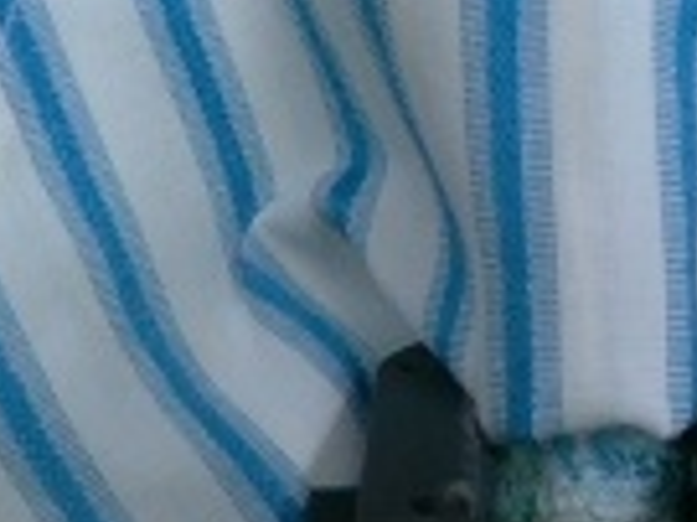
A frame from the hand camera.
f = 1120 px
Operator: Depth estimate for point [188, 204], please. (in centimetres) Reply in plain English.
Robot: Point [188, 204] lies at roughly 9.5 centimetres from the camera.
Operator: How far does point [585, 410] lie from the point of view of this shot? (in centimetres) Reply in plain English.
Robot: The range from the camera to point [585, 410] is 8.3 centimetres.
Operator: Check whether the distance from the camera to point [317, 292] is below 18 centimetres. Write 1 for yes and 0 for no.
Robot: 1
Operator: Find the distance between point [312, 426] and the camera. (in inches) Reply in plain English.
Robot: The depth of point [312, 426] is 3.6 inches.
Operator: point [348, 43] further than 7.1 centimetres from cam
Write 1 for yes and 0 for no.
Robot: 1
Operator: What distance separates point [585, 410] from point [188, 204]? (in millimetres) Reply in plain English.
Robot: Point [585, 410] and point [188, 204] sit about 37 millimetres from each other.
